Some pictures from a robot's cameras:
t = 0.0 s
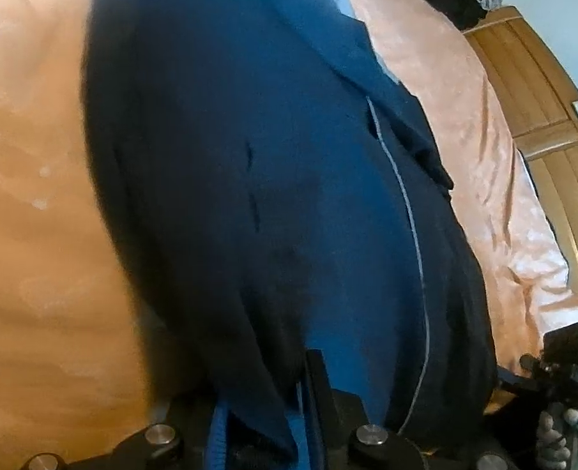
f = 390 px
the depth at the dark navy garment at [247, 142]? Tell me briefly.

In camera coordinates, the dark navy garment at [247, 142] has a depth of 170 millimetres.

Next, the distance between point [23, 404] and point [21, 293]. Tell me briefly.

The real-world distance between point [23, 404] and point [21, 293] is approximately 30 millimetres.

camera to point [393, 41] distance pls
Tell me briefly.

Along the camera's viewing axis, point [393, 41] is 753 millimetres out.

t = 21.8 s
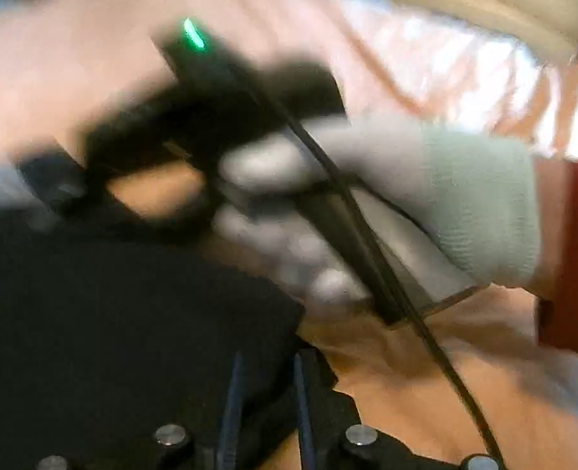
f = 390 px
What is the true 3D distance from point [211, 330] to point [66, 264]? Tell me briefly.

A straight line from point [211, 330] to point [66, 264] would be 90 millimetres long.

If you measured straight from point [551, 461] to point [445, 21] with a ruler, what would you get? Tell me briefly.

Point [551, 461] and point [445, 21] are 689 millimetres apart.

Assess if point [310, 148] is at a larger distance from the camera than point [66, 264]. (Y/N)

N

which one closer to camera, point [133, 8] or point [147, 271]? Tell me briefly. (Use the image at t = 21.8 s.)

The nearer to the camera, of point [133, 8] and point [147, 271], is point [147, 271].

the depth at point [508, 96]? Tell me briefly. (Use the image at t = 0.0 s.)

Point [508, 96] appears at a camera distance of 1418 millimetres.

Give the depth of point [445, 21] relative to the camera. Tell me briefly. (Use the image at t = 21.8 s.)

Measured from the camera, point [445, 21] is 604 millimetres away.

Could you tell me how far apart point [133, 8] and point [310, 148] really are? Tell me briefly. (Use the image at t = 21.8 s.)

Point [133, 8] and point [310, 148] are 676 millimetres apart.

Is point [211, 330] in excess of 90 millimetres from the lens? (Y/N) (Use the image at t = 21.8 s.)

Y

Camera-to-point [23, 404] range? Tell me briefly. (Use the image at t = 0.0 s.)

The camera is separated from point [23, 404] by 80 millimetres.

